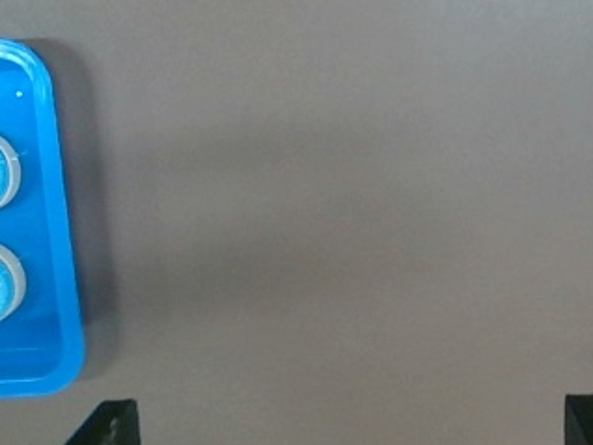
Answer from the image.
Relative to the camera, the spot at (275,25) sits at a depth of 21 inches.
In this image, the depth of the spot at (379,311) is roughly 22 inches.
The depth of the spot at (84,181) is 22 inches.
Seen from the camera, the spot at (336,174) lies at a depth of 21 inches.
In this image, the depth of the spot at (96,185) is roughly 22 inches.
Straight-line distance, the spot at (84,181) to the spot at (150,298): 4 inches.
Measured from the camera, the spot at (15,289) is 23 inches away.
